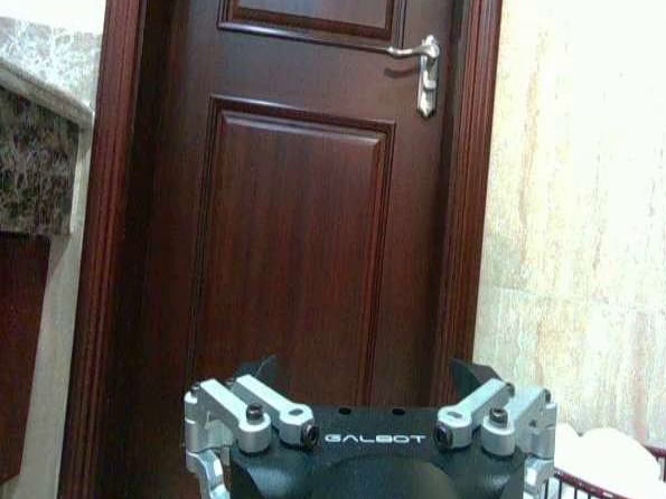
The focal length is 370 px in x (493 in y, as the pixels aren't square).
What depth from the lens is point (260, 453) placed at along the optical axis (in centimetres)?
12.9

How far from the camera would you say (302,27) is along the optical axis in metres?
0.86

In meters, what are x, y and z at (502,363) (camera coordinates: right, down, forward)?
(0.345, 0.173, 0.726)

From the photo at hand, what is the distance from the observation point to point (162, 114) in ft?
2.79

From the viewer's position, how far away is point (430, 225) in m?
0.83

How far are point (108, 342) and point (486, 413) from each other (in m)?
0.80

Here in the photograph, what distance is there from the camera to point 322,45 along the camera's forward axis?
2.804 ft

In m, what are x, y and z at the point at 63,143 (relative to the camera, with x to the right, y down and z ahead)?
(-0.513, -0.151, 0.709)

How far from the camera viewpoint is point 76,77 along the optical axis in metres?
0.75

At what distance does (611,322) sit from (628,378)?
9.1 cm

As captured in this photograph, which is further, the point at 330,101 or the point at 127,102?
the point at 330,101

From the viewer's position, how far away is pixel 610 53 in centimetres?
73.8

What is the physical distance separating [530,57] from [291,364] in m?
0.72

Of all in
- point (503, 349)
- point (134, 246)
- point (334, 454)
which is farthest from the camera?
point (134, 246)

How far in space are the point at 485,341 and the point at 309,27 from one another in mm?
659

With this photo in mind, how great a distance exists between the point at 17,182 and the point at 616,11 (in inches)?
46.04

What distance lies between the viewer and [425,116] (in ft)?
2.75

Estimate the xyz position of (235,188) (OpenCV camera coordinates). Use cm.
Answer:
(-22.3, -10.6, 85.2)

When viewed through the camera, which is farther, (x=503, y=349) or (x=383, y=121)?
(x=383, y=121)

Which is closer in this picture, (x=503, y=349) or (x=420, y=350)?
(x=503, y=349)

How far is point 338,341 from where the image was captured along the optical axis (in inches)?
33.08

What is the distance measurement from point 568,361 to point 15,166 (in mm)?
1047

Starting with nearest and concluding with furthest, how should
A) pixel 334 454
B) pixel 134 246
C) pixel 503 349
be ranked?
1. pixel 334 454
2. pixel 503 349
3. pixel 134 246
